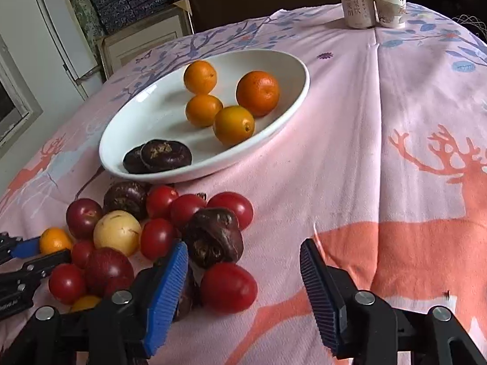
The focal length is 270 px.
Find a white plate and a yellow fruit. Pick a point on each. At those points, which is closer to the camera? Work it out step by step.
White plate: at (153, 113), depth ≈ 36.5 cm
Yellow fruit: at (234, 125), depth ≈ 23.4 cm
Comparison: 23.4 < 36.5
Closer: yellow fruit
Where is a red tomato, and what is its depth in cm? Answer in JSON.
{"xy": [229, 289], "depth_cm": 13.9}
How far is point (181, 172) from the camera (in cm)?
20.9
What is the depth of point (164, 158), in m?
0.23
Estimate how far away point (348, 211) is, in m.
0.18
